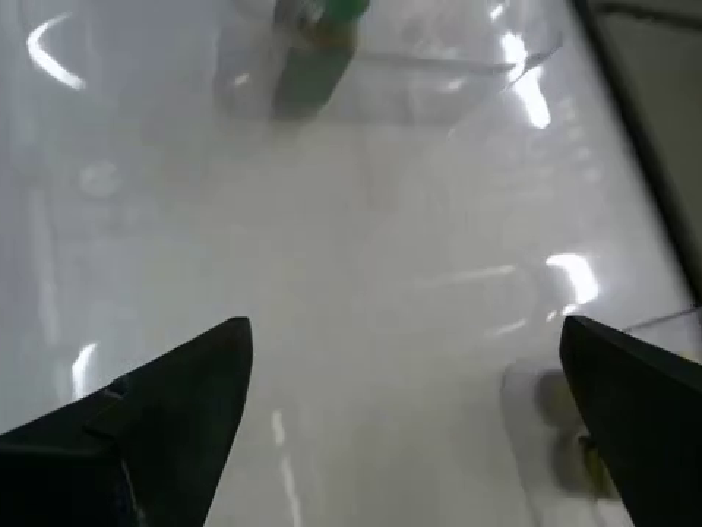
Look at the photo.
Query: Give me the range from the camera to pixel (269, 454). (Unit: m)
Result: Around 0.299m.
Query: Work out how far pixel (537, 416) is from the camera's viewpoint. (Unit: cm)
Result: 37.7cm or so.
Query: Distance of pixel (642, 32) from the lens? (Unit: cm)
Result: 218.5cm or so.
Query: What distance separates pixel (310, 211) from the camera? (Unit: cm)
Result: Maybe 35.4cm.
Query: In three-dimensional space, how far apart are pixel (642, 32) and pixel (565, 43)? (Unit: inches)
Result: Straight line: 86.1in.
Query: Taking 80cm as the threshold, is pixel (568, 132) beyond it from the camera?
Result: No.
